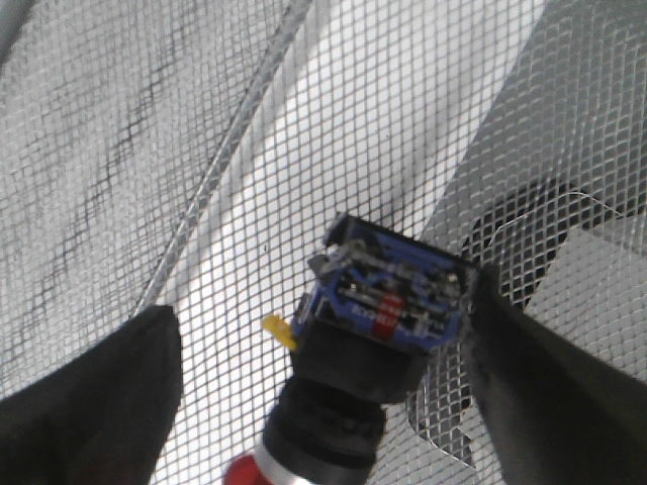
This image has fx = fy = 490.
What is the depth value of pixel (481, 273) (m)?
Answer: Around 0.123 m
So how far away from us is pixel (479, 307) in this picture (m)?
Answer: Around 0.104 m
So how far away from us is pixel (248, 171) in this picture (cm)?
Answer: Around 26.3 cm
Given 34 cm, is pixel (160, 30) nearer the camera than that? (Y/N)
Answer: Y
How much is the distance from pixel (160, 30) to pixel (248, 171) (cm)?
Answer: Around 7.8 cm
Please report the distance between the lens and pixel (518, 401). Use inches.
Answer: Around 3.5 in
